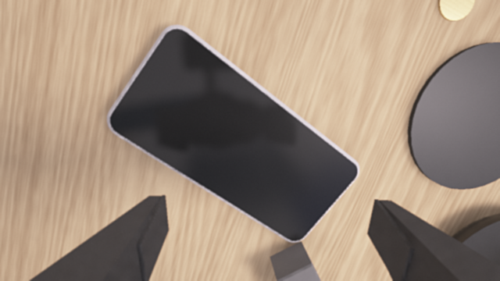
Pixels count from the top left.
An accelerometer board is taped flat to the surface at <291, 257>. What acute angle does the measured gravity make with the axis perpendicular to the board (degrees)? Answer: 90
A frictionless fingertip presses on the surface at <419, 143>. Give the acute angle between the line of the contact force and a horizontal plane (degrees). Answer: 90
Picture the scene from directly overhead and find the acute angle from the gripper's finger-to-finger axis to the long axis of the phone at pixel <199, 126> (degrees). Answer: 36
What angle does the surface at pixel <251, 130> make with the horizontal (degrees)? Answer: 0
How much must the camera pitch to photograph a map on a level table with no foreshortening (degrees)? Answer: 18
